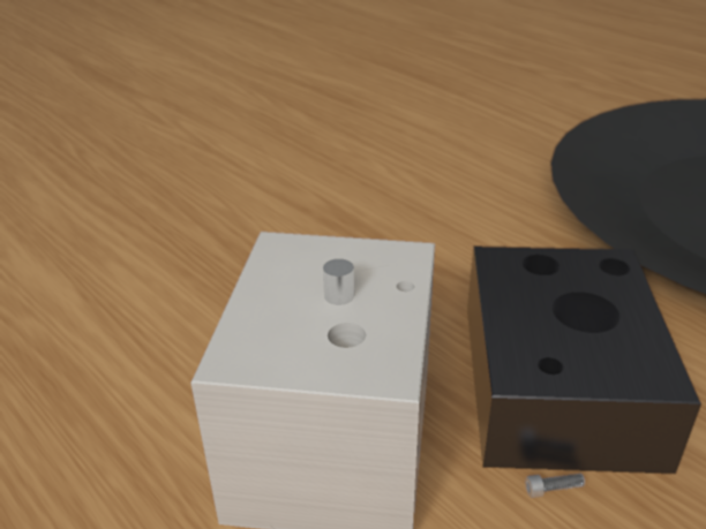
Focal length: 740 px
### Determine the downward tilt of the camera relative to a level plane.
around 35°

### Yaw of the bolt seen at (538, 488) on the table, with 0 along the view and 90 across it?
around 83°

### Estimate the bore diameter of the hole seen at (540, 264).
around 0.6 inches

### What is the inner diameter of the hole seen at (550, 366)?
around 0.4 inches

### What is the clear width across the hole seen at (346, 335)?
around 0.5 inches

